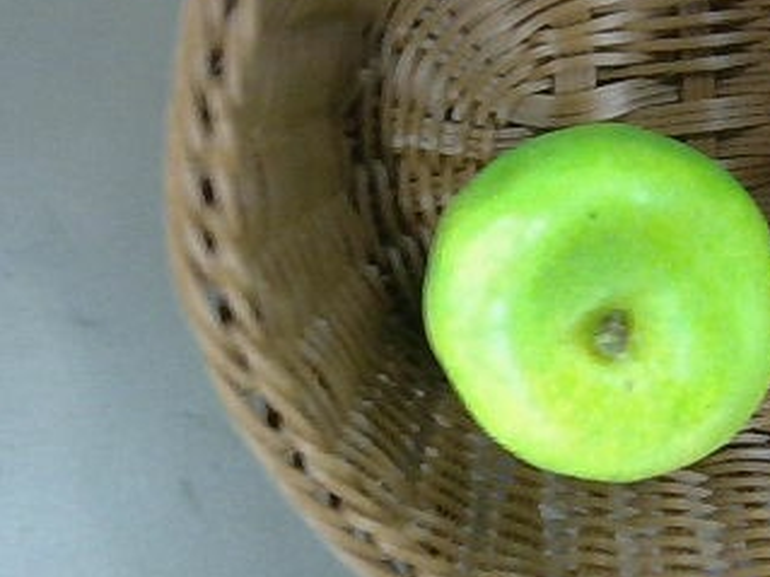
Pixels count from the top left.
I'm about to grab the green apple. How wide is it? (in mm)
Answer:
~76 millimeters.
Tell me how far into the scene the green apple sits, measured from the camera. (in mm)
Answer:
~235 millimeters.
